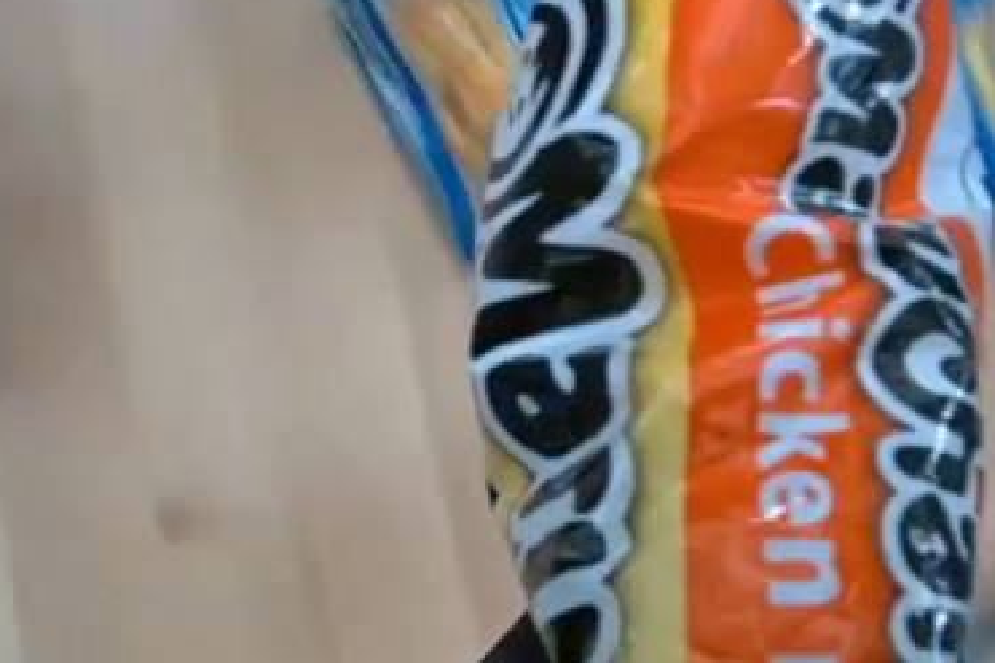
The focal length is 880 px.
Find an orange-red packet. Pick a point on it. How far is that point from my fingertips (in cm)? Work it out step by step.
Where the fingertips would meet: pixel (655, 568), depth ≈ 10.9 cm
Orange-red packet: pixel (757, 398), depth ≈ 6.5 cm
Ahead = object depth - fingertip depth = 6.5 - 10.9 = -4.4 cm
Right of the fingertips ≈ 0.3 cm
Down from the fingertips ≈ -2.0 cm
Straight-line distance = sqrt(ahead^2 + right^2 + down^2) = sqrt((-4.4)^2 + 0.3^2 + (-2.0)^2) = 4.8 cm
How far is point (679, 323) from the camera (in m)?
0.066
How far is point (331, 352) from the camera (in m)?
0.309
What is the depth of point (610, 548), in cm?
6.5
